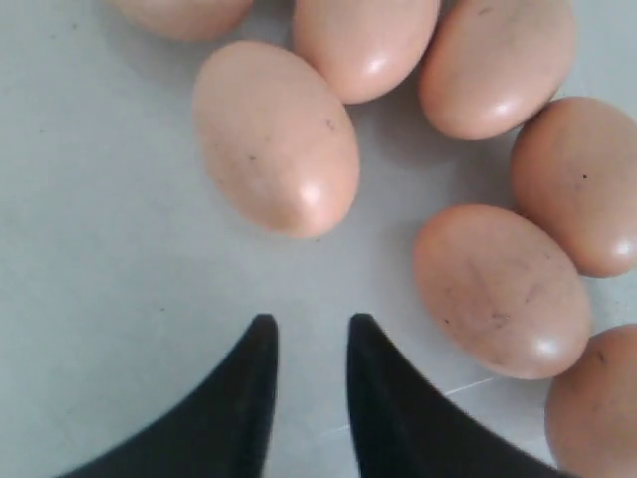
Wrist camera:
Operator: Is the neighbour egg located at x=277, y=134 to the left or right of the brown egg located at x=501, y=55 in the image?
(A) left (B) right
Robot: A
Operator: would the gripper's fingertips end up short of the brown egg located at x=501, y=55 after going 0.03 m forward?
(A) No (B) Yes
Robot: B
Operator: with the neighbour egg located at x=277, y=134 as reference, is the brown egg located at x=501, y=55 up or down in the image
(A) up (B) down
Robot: A
